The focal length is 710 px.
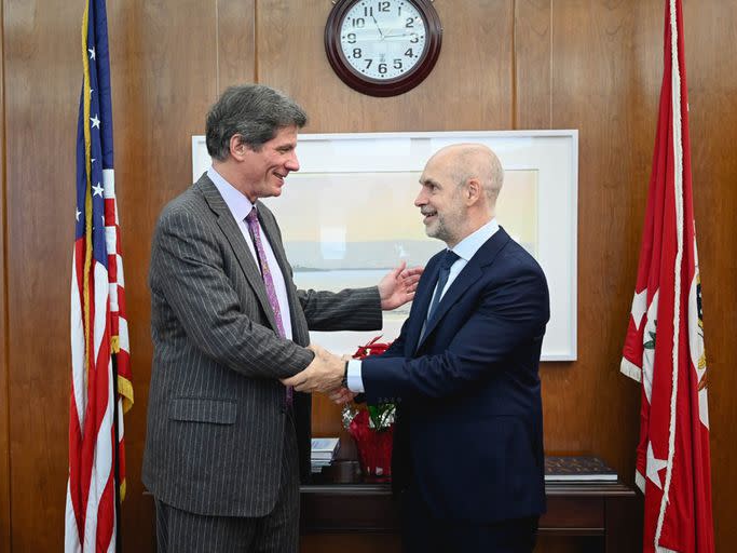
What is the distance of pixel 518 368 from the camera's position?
2.06 metres

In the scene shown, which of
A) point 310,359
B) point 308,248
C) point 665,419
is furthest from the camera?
point 308,248

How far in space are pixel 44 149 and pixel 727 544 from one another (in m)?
3.18

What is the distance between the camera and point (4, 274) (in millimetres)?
2868

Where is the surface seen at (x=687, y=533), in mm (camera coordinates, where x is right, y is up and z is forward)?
(1067, -856, 2391)

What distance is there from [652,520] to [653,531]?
0.13 feet

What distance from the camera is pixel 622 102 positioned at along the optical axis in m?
2.85

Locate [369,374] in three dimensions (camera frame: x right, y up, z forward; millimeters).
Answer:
(3, -289, 2104)

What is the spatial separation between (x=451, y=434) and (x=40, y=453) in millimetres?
1830

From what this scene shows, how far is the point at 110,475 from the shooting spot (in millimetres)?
2427

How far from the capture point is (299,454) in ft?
7.45

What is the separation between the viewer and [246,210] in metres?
2.14

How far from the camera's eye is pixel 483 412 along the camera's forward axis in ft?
6.62

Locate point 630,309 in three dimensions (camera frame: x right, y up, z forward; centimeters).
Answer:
(105, -13, 287)

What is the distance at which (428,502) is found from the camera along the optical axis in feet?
6.63

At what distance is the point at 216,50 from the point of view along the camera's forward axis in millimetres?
2841

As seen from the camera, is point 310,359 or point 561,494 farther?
point 561,494

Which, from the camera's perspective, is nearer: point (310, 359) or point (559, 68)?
point (310, 359)

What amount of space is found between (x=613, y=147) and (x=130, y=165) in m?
1.95

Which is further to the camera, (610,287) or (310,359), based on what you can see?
(610,287)

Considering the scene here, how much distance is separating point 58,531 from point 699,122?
3.08 meters

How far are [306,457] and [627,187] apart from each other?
165cm

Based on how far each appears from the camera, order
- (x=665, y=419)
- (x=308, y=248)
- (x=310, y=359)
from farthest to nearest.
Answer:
1. (x=308, y=248)
2. (x=665, y=419)
3. (x=310, y=359)
